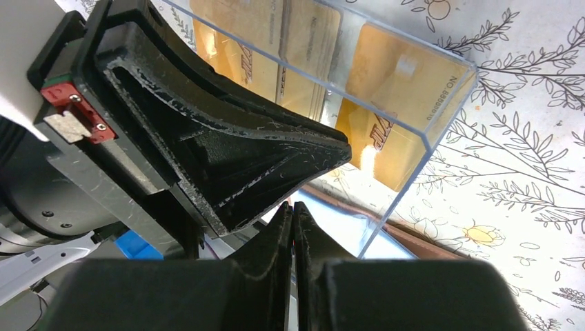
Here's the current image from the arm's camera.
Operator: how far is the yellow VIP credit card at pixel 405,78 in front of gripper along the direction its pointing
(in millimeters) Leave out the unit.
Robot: 44
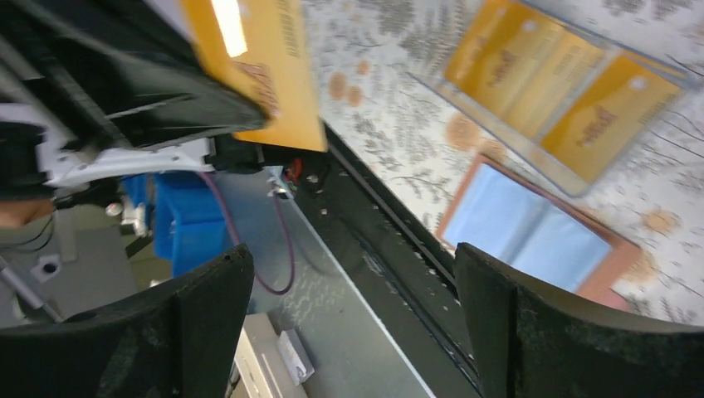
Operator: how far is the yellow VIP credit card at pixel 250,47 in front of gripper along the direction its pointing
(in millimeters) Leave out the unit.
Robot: 68
